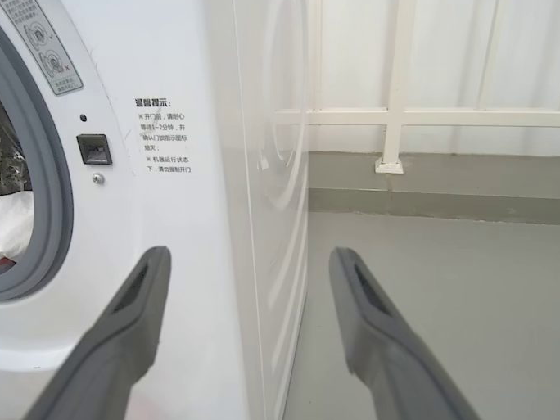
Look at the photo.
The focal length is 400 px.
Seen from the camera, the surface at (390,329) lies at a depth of 7.7 centimetres.
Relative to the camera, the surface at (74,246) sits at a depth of 30.5 centimetres.
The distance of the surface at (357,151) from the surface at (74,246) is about 88.6 centimetres.
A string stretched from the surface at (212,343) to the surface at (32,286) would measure 18.3 centimetres.
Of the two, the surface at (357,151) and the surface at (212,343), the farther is the surface at (357,151).
